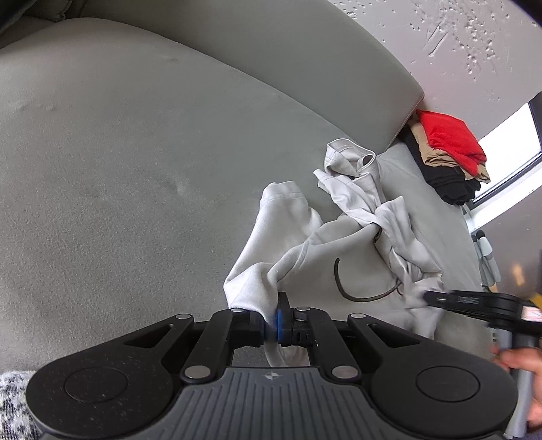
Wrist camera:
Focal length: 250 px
What's the extra depth of the spot at pixel 289,93 beyond the spot at pixel 432,385? A rough figure will do.
approximately 43 centimetres

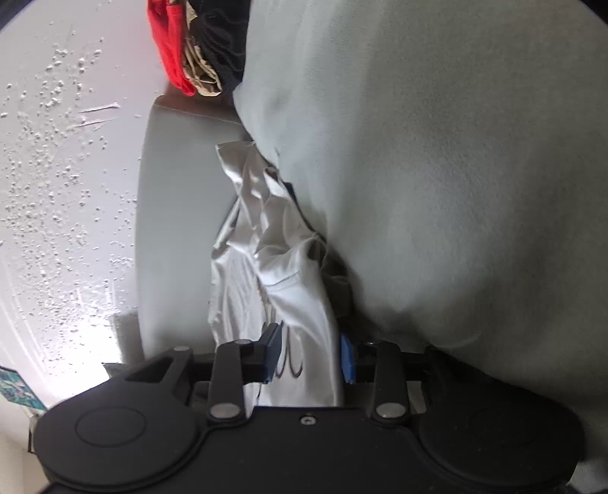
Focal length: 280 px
What's the extra depth of the spot at pixel 133,257 beyond the spot at pixel 488,368? A rough figure will do.
approximately 65 centimetres

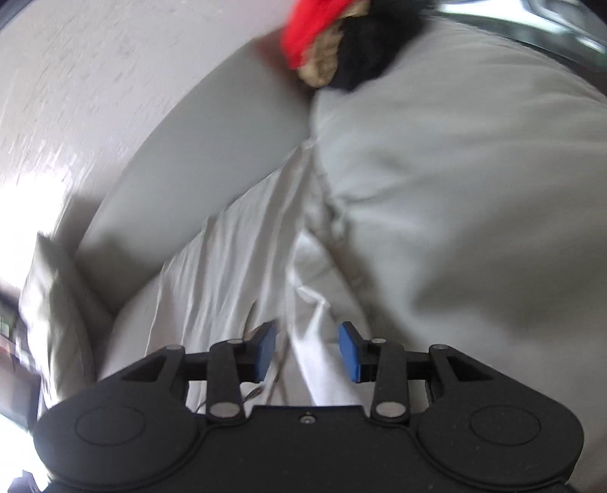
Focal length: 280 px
What's the extra depth of the spot at pixel 272,142 beyond the spot at pixel 404,335? A rough figure will do.
approximately 30 centimetres

